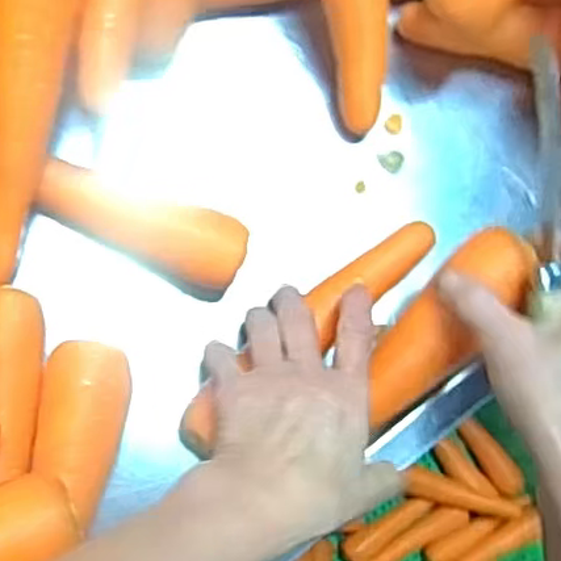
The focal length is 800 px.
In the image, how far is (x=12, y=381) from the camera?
0.436 meters

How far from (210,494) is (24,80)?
232 millimetres

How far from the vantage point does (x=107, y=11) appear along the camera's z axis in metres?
0.429

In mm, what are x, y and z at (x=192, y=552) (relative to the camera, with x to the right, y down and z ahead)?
(-38, 119, 336)

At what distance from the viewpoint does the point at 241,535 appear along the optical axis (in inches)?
13.68

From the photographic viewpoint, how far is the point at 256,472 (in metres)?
0.363

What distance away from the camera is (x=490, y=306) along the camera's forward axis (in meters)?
0.423

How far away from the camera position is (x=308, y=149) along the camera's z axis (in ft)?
1.800

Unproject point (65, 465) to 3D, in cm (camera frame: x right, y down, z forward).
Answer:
(-11.8, 10.2, 42.2)

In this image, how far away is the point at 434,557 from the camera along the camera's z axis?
125.5 centimetres

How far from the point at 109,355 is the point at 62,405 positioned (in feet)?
0.128

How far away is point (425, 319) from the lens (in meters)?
0.458

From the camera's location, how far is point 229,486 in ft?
1.164

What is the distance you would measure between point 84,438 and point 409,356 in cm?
18.6

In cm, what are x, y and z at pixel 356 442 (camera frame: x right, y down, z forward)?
(3.7, 8.1, 40.1)

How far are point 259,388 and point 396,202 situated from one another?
0.588 feet
